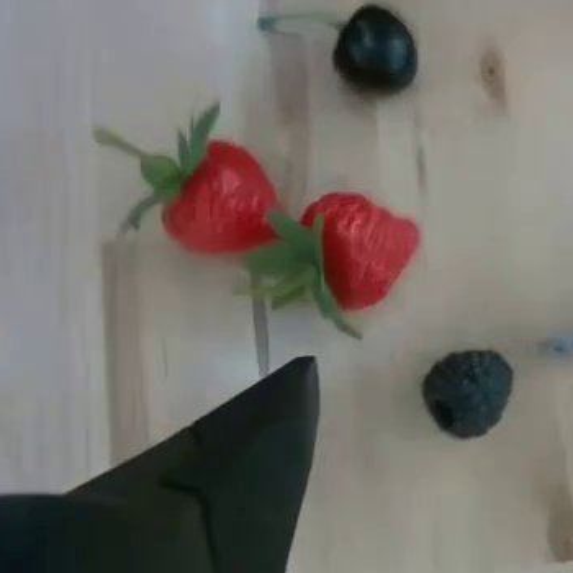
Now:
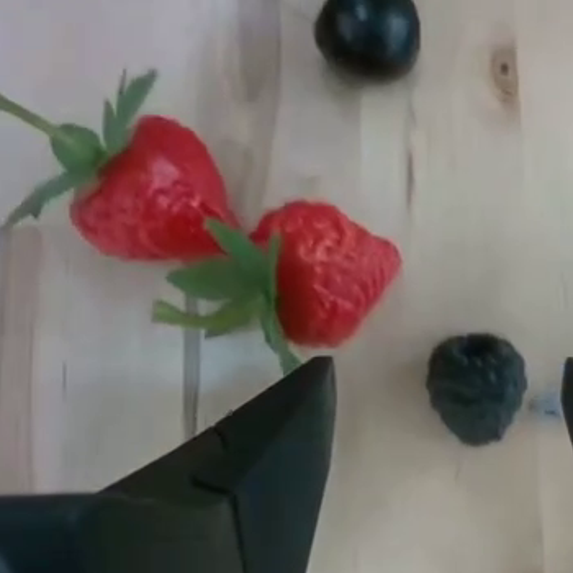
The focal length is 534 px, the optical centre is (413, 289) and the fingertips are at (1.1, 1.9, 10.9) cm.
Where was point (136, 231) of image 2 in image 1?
[213, 229]
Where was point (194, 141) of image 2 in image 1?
[248, 157]
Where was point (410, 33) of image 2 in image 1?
[409, 51]
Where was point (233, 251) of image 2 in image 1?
[287, 235]
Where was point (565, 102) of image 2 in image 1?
[548, 92]
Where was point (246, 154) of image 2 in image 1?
[287, 164]
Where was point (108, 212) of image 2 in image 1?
[191, 216]
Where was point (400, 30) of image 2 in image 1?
[400, 50]
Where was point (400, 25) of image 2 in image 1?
[400, 46]
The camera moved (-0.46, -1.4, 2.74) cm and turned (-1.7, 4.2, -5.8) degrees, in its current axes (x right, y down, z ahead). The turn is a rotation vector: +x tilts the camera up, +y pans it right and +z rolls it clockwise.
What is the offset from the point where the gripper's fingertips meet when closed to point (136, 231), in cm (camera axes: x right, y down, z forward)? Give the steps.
In image 1: (213, 229)
Lens distortion: small
With the camera's turn undone = (213, 229) rotated by (1.7, -4.2, 5.8) degrees = (174, 188)
Parallax in y = 188 - 231 = -43 px
Pixels from centre = 188 - 289 = -101 px
Depth = (focal length * move down - pixels from centre * move ahead) / parallax = (534 * (-1.4) - (-101) * 2.74) / (-43) = (-747.6 - (-276.74)) / (-43) = -470.86 / (-43) = 11.0 cm
Right of the camera = (x - centre x) * depth / focal length = (136 - 413) * 11.0 / 534 = -5.7 cm
Down from the camera = (y - centre y) * depth / focal length = (231 - 289) * 11.0 / 534 = -1.2 cm
From the fingertips = (right, down, depth) - fingertips = (-5.7, -1.2, 11.0) - (1.1, 1.9, 10.9) = (-6.8, -3.1, 0.1) cm
Would closing now pinch that exact spot? no
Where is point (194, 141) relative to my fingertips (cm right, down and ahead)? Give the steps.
In image 1: (248, 157)
Lens distortion: small
With the camera's turn undone = (248, 157) rotated by (1.7, -4.2, 5.8) degrees = (218, 118)
Parallax in x = 218 - 194 = 24 px
Pixels from centre = 218 - 413 = -195 px
Depth = (focal length * move right - pixels from centre * move ahead) / parallax = (534 * (-0.46) - (-195) * 2.74) / 24 = (-245.64 - (-534.3)) / 24 = 288.66 / 24 = 12.0 cm
Right of the camera = (x - centre x) * depth / focal length = (194 - 413) * 12.0 / 534 = -4.9 cm
Down from the camera = (y - centre y) * depth / focal length = (141 - 289) * 12.0 / 534 = -3.3 cm
From the fingertips = (right, down, depth) - fingertips = (-4.9, -3.3, 12.0) - (1.1, 1.9, 10.9) = (-6.0, -5.2, 1.1) cm
Would closing now pinch that exact spot? no
